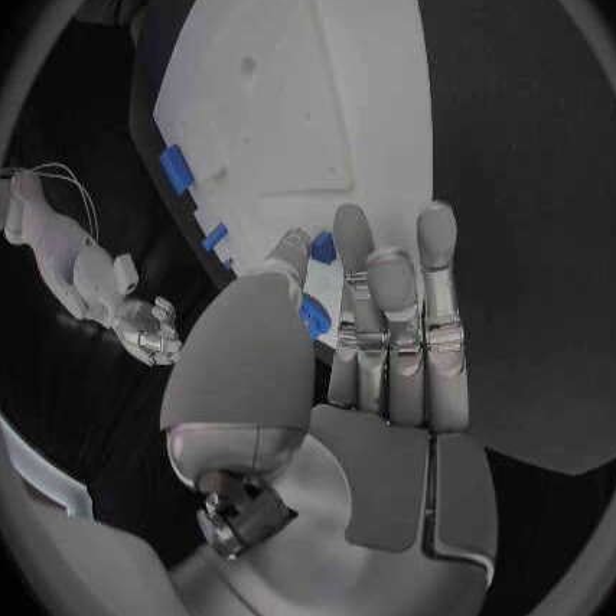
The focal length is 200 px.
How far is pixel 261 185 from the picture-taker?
16.6 centimetres

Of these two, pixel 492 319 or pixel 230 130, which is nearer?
pixel 492 319

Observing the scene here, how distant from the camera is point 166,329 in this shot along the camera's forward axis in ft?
1.047

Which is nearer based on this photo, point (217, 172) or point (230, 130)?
point (230, 130)

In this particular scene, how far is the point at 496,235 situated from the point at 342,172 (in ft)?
0.323

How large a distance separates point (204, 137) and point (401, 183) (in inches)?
7.61

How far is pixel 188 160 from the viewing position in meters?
0.230

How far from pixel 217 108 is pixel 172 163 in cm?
14.5

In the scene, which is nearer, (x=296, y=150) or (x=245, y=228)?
(x=296, y=150)

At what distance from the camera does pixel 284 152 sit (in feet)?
0.409

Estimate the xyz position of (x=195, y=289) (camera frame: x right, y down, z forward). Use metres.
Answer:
(-0.495, -0.060, 0.782)

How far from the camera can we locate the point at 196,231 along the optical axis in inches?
18.68

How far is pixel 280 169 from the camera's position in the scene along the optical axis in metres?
0.139

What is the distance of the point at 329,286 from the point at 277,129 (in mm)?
133

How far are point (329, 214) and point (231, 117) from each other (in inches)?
4.41

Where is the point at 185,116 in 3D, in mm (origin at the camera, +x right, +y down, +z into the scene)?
(-130, -153, 139)

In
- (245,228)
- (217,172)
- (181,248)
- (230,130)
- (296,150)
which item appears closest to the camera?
(296,150)

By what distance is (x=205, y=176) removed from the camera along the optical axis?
0.587 feet

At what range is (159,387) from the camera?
2.597 ft

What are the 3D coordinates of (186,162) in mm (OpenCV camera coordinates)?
(-189, -173, 234)

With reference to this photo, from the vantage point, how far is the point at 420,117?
0.065m

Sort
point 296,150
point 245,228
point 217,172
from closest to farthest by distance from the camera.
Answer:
point 296,150 → point 217,172 → point 245,228

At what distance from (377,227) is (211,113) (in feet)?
0.589
